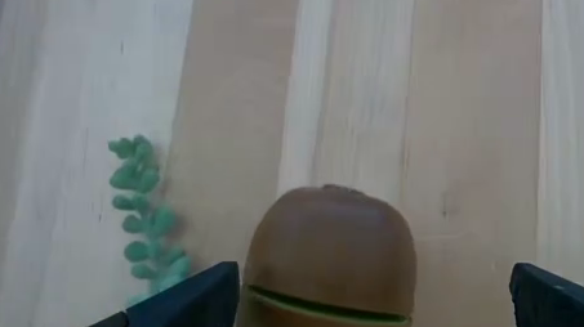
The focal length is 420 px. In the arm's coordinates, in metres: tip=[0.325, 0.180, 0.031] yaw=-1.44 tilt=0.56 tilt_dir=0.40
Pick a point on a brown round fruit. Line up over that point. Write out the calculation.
Brown round fruit: at (325, 300)
Spot straight below the gripper: (377, 281)
Offset right in the image ≈ -0.013 m
Offset up in the image ≈ -0.004 m
Image right, in the arm's axes = (cos(yaw), sin(yaw)) = (cos(-1.44), sin(-1.44)) = (0.130, -0.991)
Image up, in the arm's axes = (-sin(yaw), cos(yaw)) = (0.991, 0.130)
Move = offset right × image right + offset up × image up = -0.013 × (0.130, -0.991) + (-0.004) × (0.991, 0.130) = (-0.006, 0.012) m
Goal = tip + move = (0.325, 0.180) + (-0.006, 0.012) = (0.319, 0.192) m
Length of the move = √((-0.006)² + 0.012²) = 0.013 m
Lined up before the move (within 0.02 m)? 0.013 < 0.02, so yes
